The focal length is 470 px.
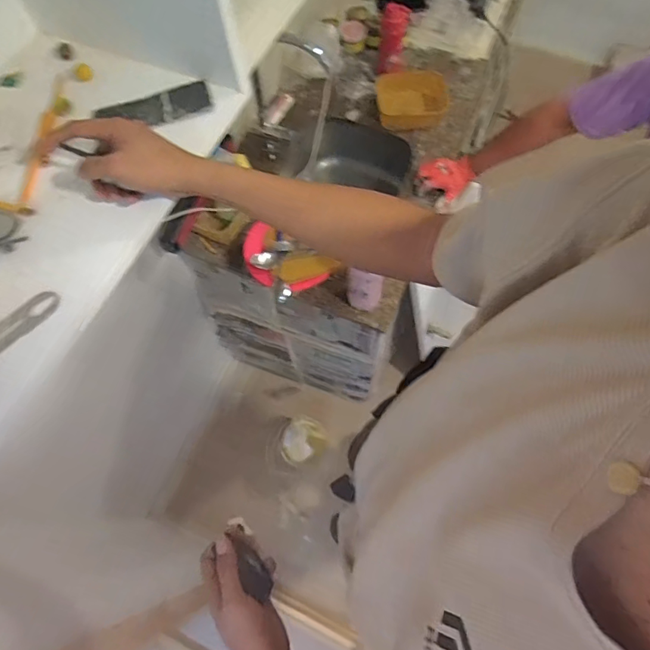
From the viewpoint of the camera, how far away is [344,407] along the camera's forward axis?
2.051 meters

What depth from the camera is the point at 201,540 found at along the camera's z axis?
5.769 feet

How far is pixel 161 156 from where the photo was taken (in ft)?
1.542

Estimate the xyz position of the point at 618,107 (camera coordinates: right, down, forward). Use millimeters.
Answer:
(638, -474, 976)

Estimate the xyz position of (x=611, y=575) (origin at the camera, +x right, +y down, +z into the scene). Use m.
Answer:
(0.120, 0.103, 0.211)

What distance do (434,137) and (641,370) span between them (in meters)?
1.282

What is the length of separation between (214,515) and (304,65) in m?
1.568

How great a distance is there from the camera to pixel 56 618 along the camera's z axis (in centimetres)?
79.6

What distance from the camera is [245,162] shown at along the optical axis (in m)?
1.152

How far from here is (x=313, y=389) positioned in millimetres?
2028

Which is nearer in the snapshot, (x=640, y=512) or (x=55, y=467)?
(x=640, y=512)

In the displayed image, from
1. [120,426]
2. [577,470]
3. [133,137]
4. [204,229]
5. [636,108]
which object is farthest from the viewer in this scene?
[120,426]

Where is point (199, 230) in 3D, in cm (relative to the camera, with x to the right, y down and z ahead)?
(-32.6, -24.8, 120.9)

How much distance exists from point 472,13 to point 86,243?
1555 mm

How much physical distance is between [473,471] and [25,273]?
472 millimetres

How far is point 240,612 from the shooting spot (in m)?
0.530

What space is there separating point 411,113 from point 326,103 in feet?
0.828

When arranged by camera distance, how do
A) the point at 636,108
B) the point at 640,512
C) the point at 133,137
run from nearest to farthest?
1. the point at 640,512
2. the point at 133,137
3. the point at 636,108

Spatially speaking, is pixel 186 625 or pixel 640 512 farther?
pixel 186 625

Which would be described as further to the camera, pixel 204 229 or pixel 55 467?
pixel 55 467

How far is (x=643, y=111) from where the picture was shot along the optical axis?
0.966 meters

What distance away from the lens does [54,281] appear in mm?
495

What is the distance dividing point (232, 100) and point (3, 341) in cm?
37.6
